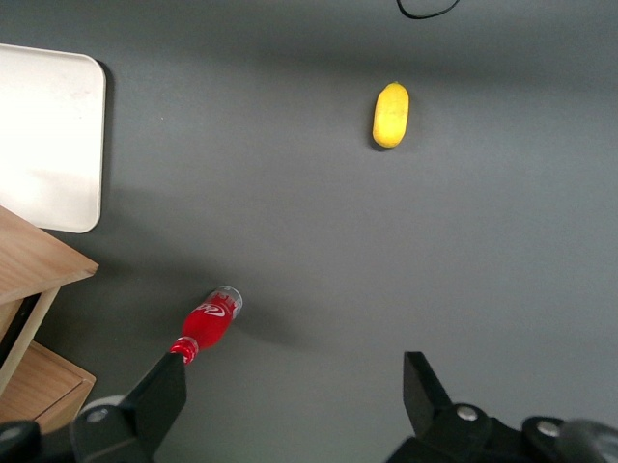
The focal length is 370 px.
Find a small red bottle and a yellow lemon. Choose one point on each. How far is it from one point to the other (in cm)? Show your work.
Small red bottle: at (208, 326), depth ≈ 47.5 cm
Yellow lemon: at (391, 114), depth ≈ 50.7 cm
Gap in the image plane ≈ 37.1 cm
Depth gap = 50.7 - 47.5 = 3.2 cm
Straight-line distance = sqrt(gap in the image plane^2 + depth gap^2) = sqrt(37.1^2 + 3.2^2) = 37.2 cm
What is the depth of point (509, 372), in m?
0.608
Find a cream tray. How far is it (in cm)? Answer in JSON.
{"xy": [48, 135], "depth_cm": 57.2}
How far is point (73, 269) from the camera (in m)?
0.398
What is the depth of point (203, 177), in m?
0.575
